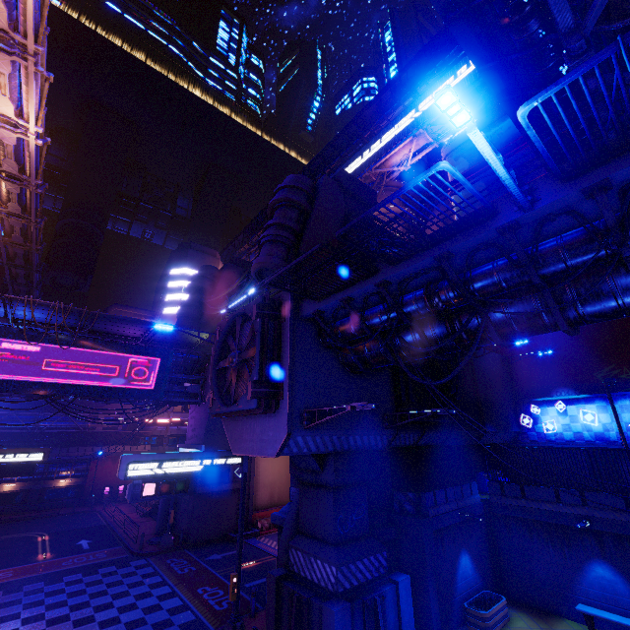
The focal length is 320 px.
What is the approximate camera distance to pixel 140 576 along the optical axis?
1942cm

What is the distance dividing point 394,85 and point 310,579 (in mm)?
45857

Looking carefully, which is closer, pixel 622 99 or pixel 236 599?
pixel 622 99

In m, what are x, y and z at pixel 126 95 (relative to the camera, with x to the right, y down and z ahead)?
(-38.28, -44.48, 63.97)

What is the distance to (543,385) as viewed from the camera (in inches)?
883

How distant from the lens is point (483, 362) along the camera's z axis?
21.6 meters

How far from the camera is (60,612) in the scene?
15508mm

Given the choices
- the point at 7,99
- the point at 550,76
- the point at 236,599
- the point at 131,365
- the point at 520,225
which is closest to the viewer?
the point at 520,225

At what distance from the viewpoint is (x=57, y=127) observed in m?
68.0

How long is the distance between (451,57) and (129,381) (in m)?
44.8

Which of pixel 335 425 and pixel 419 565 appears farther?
pixel 419 565

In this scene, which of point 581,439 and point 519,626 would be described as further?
point 581,439

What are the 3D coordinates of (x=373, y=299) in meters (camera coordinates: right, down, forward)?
(2.00, -0.52, 10.76)

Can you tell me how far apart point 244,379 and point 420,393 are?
391 inches

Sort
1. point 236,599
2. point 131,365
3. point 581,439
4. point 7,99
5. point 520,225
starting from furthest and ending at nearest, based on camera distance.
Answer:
point 131,365, point 581,439, point 7,99, point 236,599, point 520,225

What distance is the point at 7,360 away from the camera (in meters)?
21.1

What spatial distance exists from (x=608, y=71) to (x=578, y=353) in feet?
64.1

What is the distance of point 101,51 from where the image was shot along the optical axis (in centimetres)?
6184

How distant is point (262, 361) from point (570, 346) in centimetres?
2219

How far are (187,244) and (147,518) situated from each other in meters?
44.2

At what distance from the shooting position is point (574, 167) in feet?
18.9

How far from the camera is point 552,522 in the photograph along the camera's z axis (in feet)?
49.3

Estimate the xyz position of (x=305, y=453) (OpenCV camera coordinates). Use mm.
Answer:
(-339, 5015, 11422)
